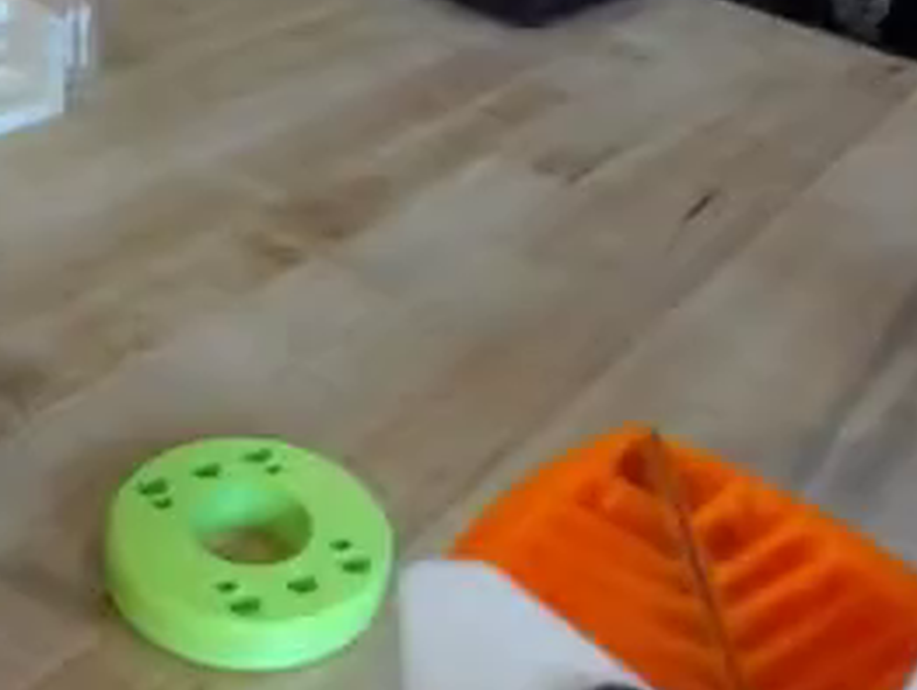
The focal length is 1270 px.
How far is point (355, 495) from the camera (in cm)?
40.8
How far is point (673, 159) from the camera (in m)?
0.71
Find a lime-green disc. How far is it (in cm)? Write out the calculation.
Location: (246, 548)
Edges: (106, 553), (390, 553)
Size in the image = 390 − 106 = 284 px
Real size ≈ 8.5 cm
Distance = focal length × real size ÷ size in the image = 1270 × 8.5 ÷ 284 = 38.0 cm
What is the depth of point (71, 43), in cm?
66.1
